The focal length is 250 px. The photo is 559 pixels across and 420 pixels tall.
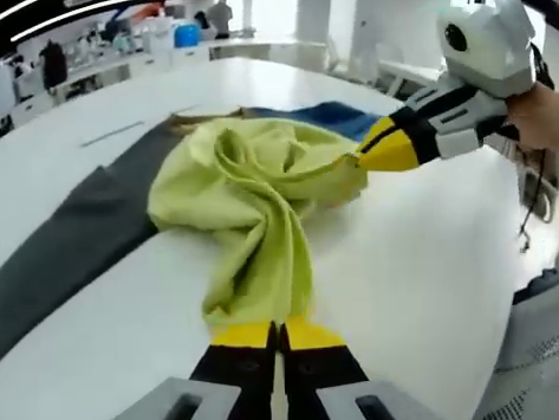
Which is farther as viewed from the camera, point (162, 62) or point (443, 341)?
point (162, 62)

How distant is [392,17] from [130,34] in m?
5.294

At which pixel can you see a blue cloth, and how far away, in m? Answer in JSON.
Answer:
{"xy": [325, 115], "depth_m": 0.388}

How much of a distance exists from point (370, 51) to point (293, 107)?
4744mm

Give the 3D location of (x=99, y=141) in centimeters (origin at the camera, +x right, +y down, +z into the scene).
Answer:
(-30.3, -11.7, 33.3)

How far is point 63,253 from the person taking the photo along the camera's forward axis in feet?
0.534

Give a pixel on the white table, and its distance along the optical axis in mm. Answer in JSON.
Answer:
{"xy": [420, 257], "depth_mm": 187}

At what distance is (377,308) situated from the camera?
0.154 m

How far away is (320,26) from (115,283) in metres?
4.575

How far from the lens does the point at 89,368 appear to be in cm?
10.1

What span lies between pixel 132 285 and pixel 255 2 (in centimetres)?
612.2

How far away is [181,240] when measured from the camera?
0.191 metres

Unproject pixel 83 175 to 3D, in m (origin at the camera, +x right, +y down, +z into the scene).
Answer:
(-0.260, -0.047, 0.256)

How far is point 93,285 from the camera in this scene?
0.149 meters

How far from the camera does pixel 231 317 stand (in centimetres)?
13.7

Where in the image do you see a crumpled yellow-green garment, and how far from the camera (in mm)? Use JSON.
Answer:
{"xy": [248, 189], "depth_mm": 179}

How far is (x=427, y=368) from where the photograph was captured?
0.119 meters

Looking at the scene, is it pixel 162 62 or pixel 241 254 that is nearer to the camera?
pixel 241 254

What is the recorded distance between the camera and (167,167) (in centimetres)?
23.3

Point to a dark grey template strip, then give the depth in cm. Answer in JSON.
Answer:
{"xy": [65, 250], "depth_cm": 16.6}

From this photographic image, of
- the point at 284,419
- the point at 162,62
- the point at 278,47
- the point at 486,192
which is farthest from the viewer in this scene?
the point at 278,47
